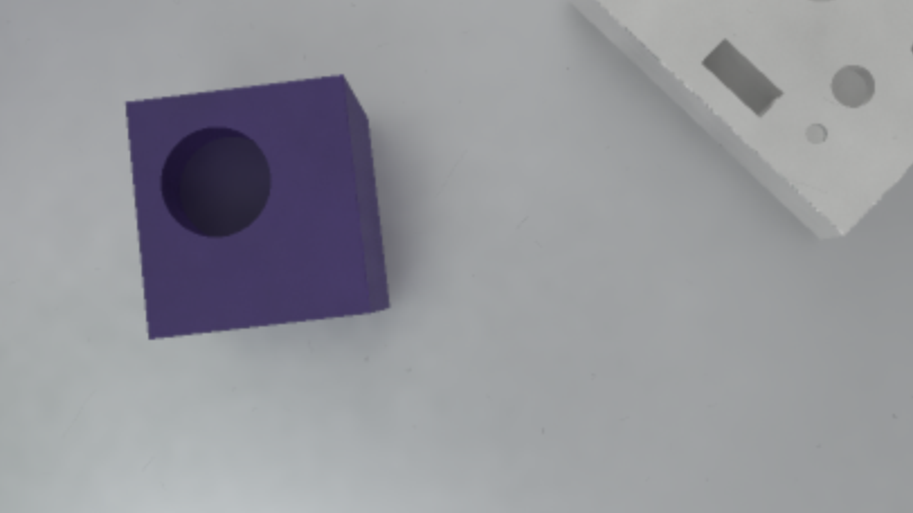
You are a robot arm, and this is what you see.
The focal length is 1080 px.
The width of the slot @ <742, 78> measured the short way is 1.2 cm.
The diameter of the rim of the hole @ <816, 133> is 0.7 cm.
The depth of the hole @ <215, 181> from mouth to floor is 2.1 cm.
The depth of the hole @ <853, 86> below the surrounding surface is 0.7 cm.
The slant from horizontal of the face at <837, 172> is 0 deg.
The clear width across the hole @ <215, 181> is 3.2 cm.
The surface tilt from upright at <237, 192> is 90 deg.
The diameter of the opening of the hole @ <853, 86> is 1.4 cm.
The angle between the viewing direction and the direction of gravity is 2 deg.
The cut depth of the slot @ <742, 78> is 1.6 cm.
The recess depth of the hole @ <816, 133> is 0.3 cm.
